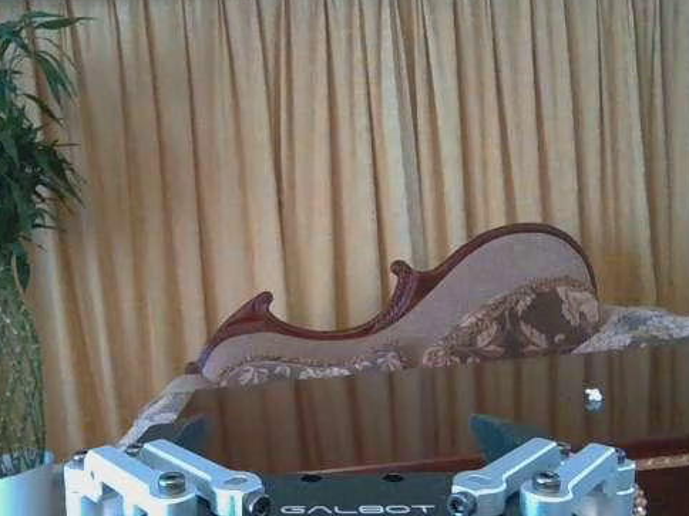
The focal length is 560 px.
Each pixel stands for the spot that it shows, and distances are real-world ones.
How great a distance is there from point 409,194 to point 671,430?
2159 mm

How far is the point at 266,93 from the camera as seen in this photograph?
9.053 ft

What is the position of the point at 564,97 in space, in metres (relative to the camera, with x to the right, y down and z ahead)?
(1.101, -0.804, 2.932)

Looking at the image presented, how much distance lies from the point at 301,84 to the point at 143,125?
79.0 centimetres

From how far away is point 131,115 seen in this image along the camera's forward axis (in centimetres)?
268.0

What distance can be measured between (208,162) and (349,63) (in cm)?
84.1

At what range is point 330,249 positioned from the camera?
2.793m

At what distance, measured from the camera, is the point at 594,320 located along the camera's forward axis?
2.070 m

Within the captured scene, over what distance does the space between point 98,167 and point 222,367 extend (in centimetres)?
125.1

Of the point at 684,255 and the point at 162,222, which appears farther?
the point at 684,255

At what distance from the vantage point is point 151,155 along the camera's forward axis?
269.5 cm

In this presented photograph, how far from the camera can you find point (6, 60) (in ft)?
8.532

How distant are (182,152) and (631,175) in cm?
225.8

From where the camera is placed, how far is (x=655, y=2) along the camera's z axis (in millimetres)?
3001

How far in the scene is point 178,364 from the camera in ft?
8.962

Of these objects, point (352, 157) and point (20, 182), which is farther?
point (352, 157)

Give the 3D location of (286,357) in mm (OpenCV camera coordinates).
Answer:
(-215, 372, 2059)

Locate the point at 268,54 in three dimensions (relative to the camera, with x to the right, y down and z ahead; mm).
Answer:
(-372, -984, 2765)

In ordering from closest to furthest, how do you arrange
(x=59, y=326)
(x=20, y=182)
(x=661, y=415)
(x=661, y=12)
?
(x=661, y=415) → (x=20, y=182) → (x=59, y=326) → (x=661, y=12)

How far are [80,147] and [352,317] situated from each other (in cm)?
155.6

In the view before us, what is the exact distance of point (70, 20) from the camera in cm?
213.4

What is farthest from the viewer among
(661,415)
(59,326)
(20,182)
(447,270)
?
(59,326)

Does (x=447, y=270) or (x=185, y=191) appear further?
(x=185, y=191)
